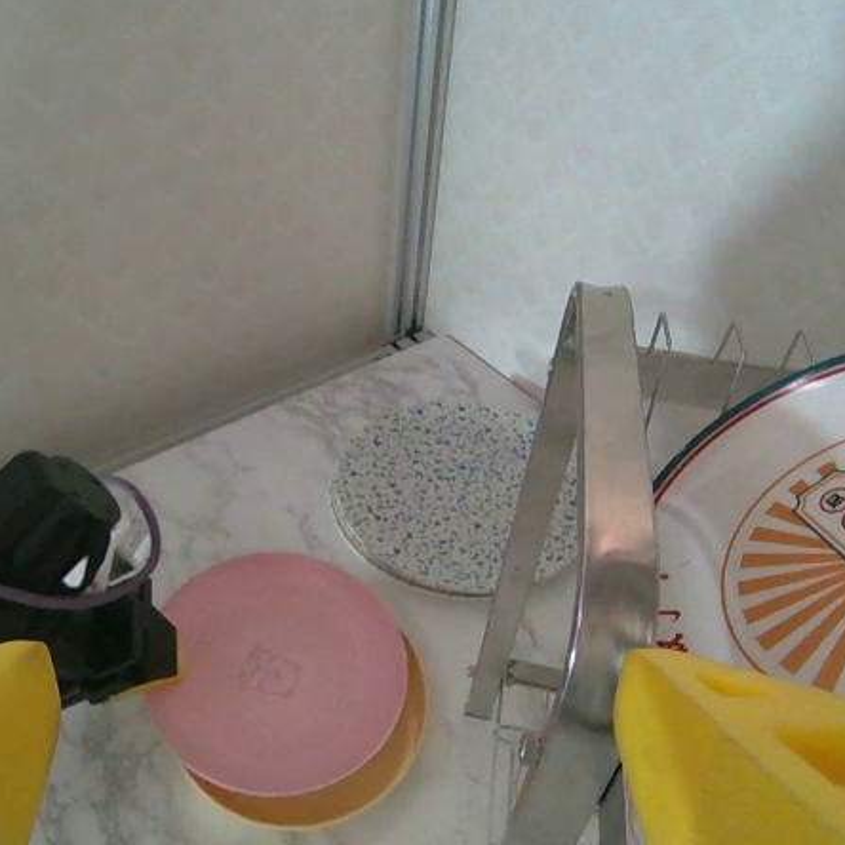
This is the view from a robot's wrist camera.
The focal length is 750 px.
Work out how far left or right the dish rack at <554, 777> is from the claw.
Right 6.2 cm
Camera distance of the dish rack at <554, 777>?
21.1 cm
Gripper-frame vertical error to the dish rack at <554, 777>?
Down 11.5 cm
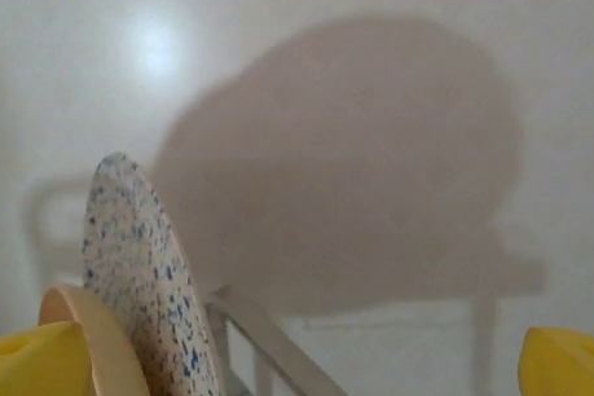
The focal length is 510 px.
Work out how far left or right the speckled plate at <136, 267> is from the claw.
Left 8.9 cm
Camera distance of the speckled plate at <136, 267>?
26.7 cm
